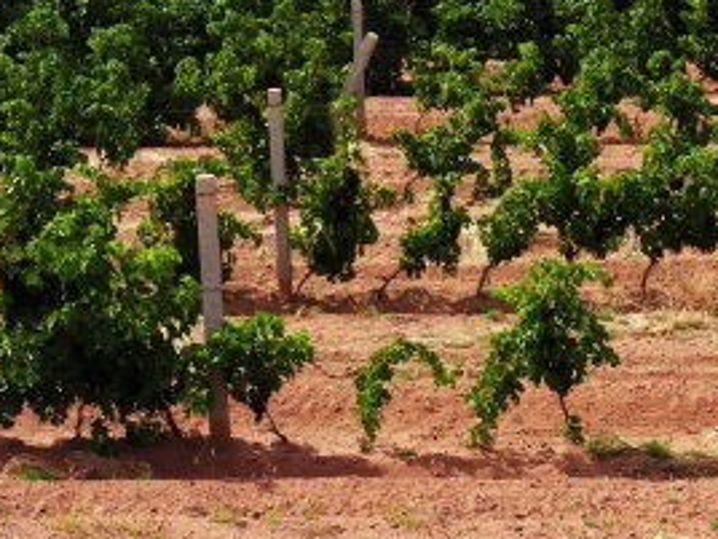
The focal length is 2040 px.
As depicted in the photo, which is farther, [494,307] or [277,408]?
[494,307]

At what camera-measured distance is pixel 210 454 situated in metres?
11.5

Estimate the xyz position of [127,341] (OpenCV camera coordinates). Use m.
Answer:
(-1.26, 0.39, 11.32)

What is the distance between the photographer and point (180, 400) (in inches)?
448

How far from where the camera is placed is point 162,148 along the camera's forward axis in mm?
20615

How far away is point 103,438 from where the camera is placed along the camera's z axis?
11537 millimetres

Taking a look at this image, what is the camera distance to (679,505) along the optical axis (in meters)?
10.1

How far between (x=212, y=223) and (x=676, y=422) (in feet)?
9.68

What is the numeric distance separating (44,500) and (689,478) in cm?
339

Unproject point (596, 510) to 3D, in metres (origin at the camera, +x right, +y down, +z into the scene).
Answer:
(1.18, 1.20, 10.13)

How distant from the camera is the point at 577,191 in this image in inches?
551

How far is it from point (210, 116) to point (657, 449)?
1206 centimetres

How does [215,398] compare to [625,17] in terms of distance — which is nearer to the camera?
[215,398]

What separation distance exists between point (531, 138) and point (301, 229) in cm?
196

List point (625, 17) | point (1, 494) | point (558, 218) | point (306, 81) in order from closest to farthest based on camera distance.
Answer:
point (1, 494) → point (558, 218) → point (306, 81) → point (625, 17)

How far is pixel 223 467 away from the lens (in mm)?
11289

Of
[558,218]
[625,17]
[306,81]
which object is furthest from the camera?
[625,17]

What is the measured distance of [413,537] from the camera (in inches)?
385

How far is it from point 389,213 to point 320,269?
2684mm

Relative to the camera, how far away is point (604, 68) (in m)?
18.0

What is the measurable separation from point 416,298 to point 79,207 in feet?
11.4

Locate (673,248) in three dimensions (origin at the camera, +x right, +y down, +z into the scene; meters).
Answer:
(2.19, -0.15, 14.12)

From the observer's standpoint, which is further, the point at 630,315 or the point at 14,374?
the point at 630,315
